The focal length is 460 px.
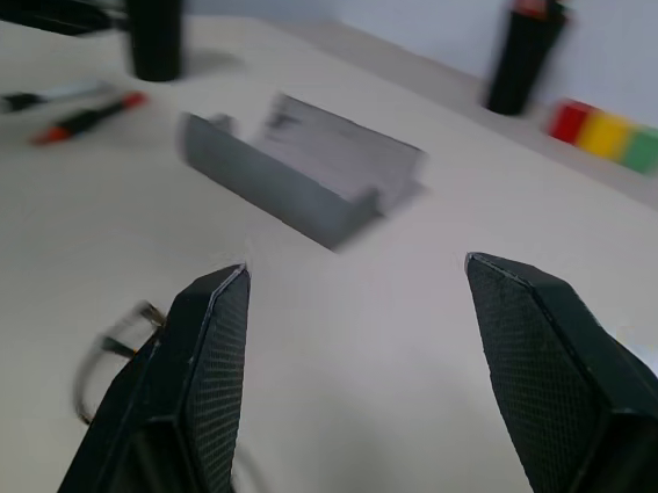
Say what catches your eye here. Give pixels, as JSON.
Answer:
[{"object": "open grey case", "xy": [295, 169]}]

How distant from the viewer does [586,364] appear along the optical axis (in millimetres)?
62

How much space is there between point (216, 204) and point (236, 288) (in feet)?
0.780

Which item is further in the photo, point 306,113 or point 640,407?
point 306,113

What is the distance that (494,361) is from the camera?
8.9 centimetres

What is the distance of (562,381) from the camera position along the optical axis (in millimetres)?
65

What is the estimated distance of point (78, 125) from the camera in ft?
1.167

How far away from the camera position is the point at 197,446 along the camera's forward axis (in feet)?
0.204

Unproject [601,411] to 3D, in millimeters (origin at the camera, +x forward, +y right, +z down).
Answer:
(58, 34, 21)

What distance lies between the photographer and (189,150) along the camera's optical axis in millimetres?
337

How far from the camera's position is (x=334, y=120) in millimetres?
374

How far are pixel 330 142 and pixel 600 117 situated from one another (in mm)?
347

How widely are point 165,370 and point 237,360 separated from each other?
0.023 m

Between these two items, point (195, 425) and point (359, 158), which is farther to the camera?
point (359, 158)

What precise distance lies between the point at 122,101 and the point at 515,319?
0.421m

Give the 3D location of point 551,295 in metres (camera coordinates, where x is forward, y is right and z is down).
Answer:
(0.074, 0.035, 0.008)

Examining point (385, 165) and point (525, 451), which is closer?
point (525, 451)

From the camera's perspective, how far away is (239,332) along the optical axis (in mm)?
88
